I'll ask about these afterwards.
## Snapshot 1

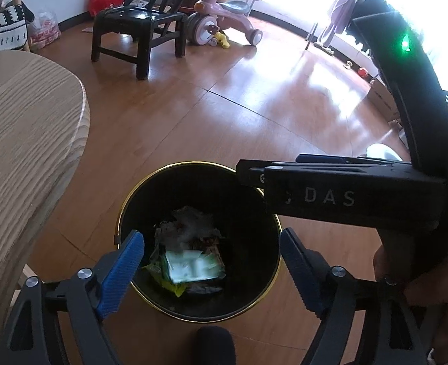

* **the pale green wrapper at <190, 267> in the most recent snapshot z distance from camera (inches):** 15.9
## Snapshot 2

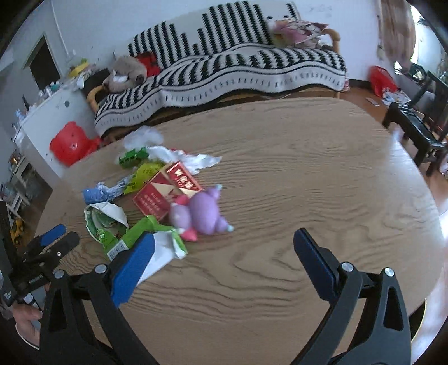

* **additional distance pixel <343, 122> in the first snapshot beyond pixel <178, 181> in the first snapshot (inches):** 29.5
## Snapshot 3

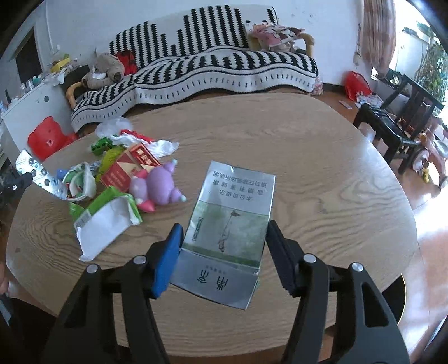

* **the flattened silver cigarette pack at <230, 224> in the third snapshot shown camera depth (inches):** 4.5
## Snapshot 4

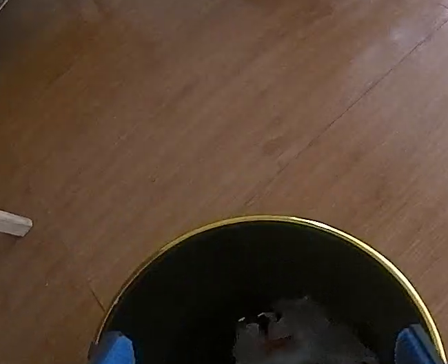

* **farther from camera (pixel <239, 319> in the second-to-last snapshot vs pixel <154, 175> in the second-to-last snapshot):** pixel <154, 175> in the second-to-last snapshot
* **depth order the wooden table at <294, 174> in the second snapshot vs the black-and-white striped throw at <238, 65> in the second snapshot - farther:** black-and-white striped throw
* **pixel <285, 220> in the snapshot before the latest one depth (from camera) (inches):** 7.7
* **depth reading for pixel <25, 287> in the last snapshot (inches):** 25.8
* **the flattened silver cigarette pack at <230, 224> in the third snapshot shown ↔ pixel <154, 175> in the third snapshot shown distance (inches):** 5.6
